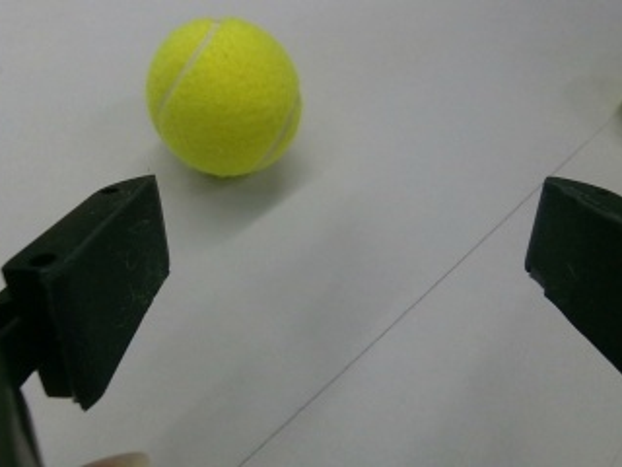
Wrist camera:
Operator: More than 0.3 metres between the camera and the point at (x=473, y=403)? Reply YES or NO.
Robot: NO.
Operator: How much distance separates the camera from the point at (x=391, y=415)?
Robot: Approx. 0.156 metres.
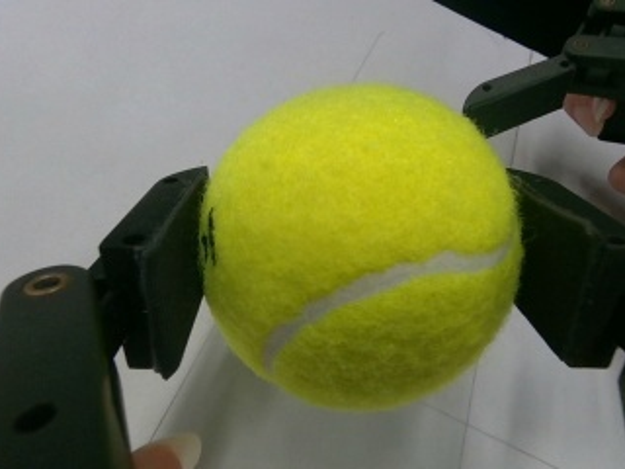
Operator: More than 0.11 metres between the camera and the point at (x=258, y=174)? Reply YES or NO.
Robot: NO.
Operator: How much distance separates the camera from the point at (x=266, y=200)?
Robot: Approx. 0.062 metres.
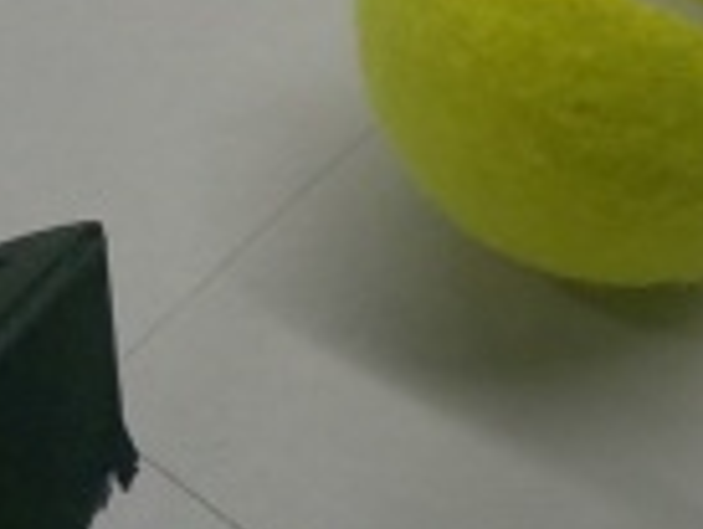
Operator: More than 0.07 metres between the camera and the point at (x=479, y=79)? Reply YES or NO.
Robot: YES.
Operator: How much distance separates the camera from the point at (x=59, y=53)?
Robot: Approx. 0.189 metres.
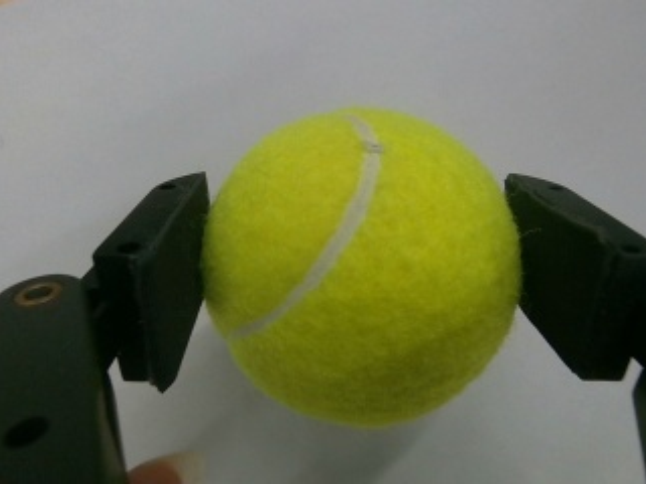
Operator: More than 0.09 metres between the camera and the point at (x=459, y=174)? Reply YES or NO.
Robot: NO.
Operator: How much distance separates the camera from the point at (x=221, y=228)?
Robot: Approx. 0.074 metres.
